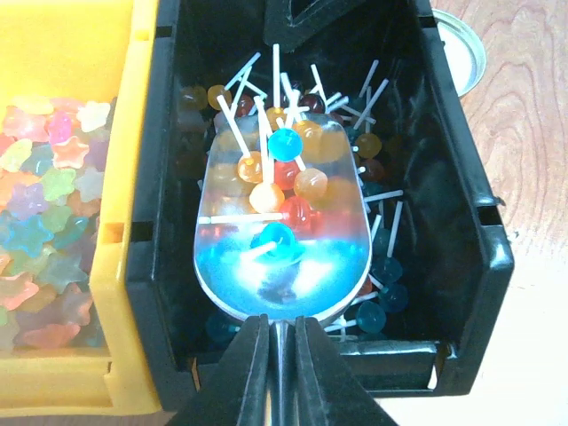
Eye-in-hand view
which one is more distant pixel (290, 216) or pixel (547, 185)
Answer in a sentence. I'd go with pixel (547, 185).
Hey, which is nearer the camera, pixel (13, 106) or pixel (153, 216)? Tell me briefly. pixel (153, 216)
Pixel (65, 339) or pixel (323, 280), farther from camera? Tell me briefly. pixel (65, 339)
I'd like to know the distance between pixel (290, 216) and pixel (153, 118). Answer in a sentence. The distance is about 6 centimeters.
Camera-to-pixel (153, 118) range? Tell me briefly. 13 centimeters.
In the actual world, pixel (153, 216) is how far from pixel (13, 106)? Tell me briefly. Approximately 15 centimeters.
What is the direct line distance between pixel (547, 185) and pixel (323, 280)? Tell me briefly. Close to 17 centimeters.
